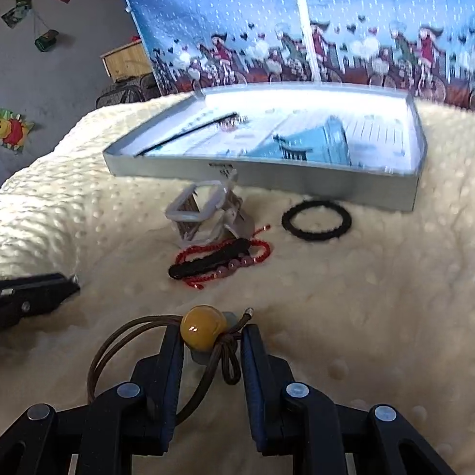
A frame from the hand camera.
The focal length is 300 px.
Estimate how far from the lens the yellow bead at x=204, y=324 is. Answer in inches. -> 4.2
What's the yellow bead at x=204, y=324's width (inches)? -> 0.6
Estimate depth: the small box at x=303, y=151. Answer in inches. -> 9.4
